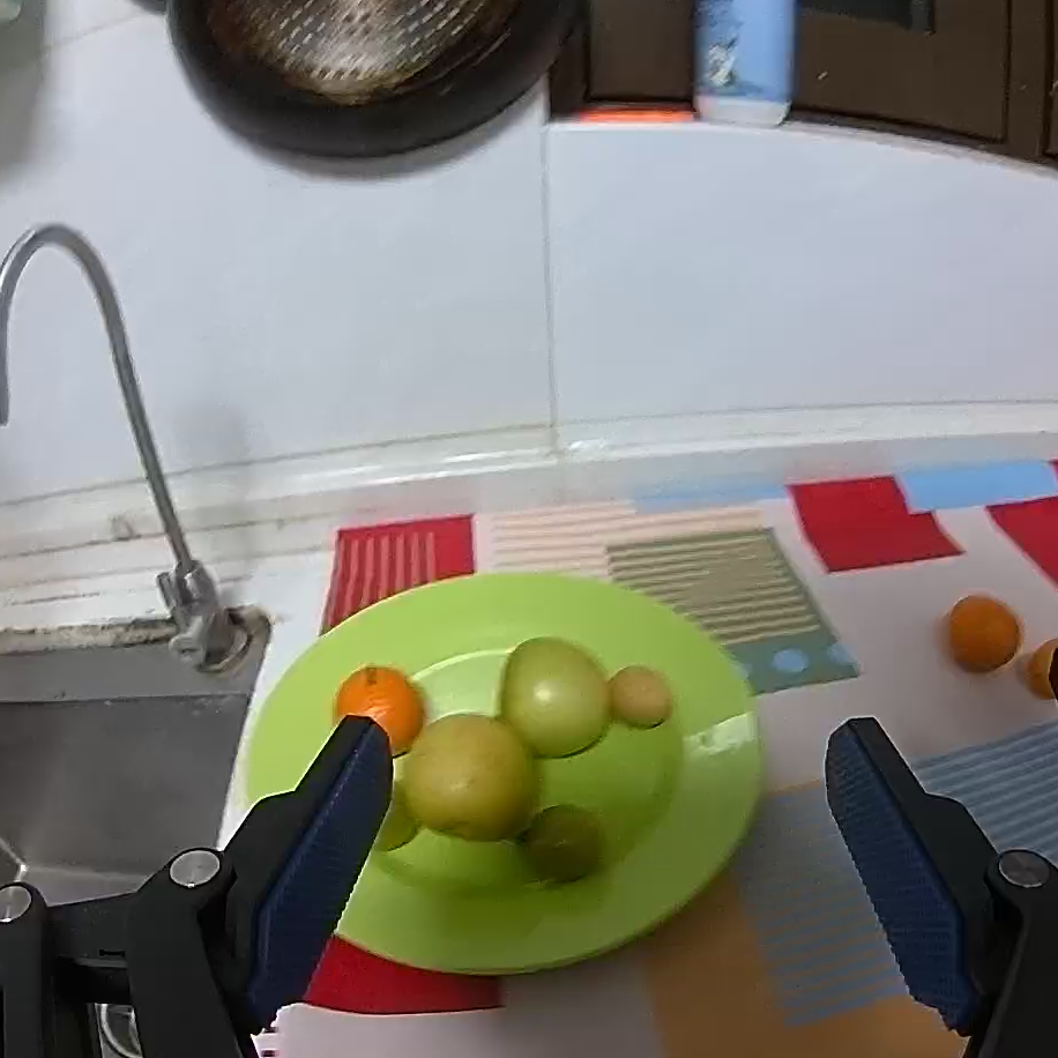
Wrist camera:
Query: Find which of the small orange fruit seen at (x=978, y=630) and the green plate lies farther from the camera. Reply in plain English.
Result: I think the small orange fruit.
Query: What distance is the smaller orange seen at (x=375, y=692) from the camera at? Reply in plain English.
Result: 27.9cm from the camera.
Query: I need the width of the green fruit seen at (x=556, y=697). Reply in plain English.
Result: It measures about 4.3cm.
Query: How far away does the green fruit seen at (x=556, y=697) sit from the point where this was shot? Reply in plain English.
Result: 27.1cm.
